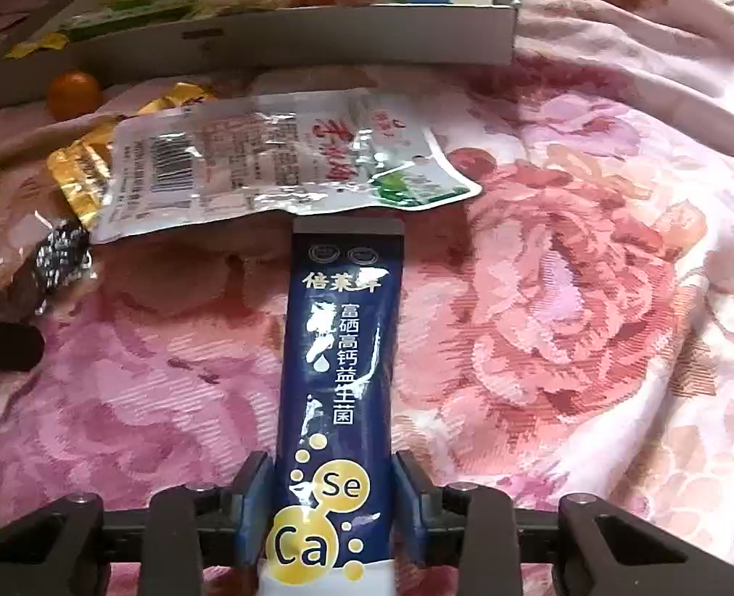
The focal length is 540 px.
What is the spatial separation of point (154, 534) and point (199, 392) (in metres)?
0.111

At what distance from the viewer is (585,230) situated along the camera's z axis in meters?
0.220

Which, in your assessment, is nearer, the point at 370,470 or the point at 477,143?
the point at 370,470

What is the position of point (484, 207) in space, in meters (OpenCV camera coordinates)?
(0.051, -0.040, 0.230)

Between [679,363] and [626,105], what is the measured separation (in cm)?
17.8

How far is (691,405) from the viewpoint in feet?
0.570

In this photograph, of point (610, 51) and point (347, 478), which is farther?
point (610, 51)

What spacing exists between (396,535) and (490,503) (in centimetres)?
4.4

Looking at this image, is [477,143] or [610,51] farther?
[610,51]

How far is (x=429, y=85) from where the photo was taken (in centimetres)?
27.3

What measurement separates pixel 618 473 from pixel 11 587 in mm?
154

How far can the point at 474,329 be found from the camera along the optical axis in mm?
198

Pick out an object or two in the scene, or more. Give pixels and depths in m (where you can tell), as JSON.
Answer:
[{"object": "floral bedspread", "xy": [579, 284], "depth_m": 0.207}, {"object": "clear white pouch", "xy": [275, 161]}, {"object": "navy stick sachet", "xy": [340, 371], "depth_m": 0.152}]

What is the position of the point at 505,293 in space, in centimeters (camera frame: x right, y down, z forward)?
(5.4, -0.2, 20.8)

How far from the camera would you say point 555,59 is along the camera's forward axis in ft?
0.958

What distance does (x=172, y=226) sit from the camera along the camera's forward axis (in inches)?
7.38

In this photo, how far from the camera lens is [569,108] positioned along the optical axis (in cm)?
28.4

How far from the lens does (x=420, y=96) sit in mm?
270
